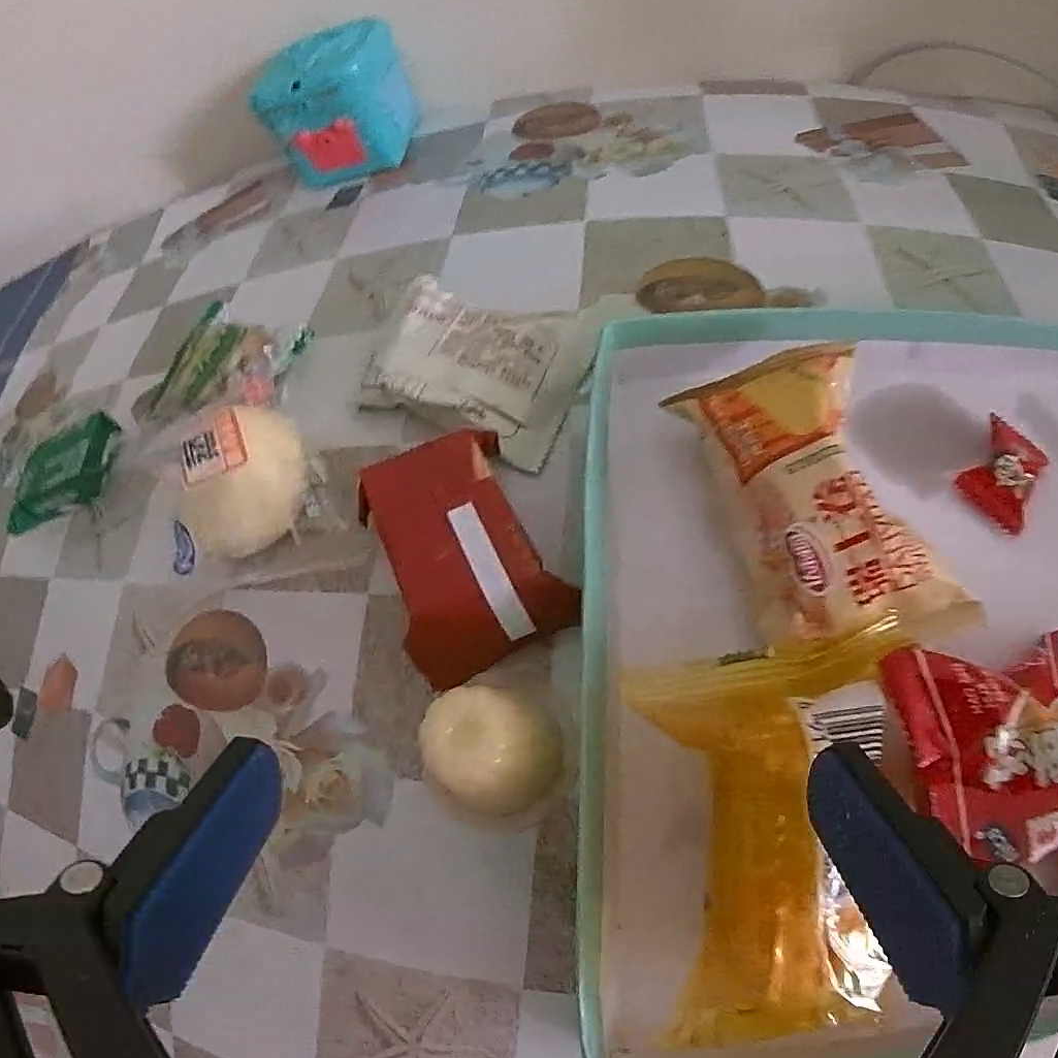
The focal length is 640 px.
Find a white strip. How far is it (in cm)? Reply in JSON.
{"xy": [473, 548], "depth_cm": 18.7}
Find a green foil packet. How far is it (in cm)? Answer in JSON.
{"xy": [66, 471], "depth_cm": 25.4}
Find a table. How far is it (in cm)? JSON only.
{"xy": [423, 1047], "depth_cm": 15.3}
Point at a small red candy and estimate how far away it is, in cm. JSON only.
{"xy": [1002, 471], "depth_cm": 16.8}
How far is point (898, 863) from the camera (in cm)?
7.1
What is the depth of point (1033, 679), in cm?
13.3
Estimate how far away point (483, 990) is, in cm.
15.9
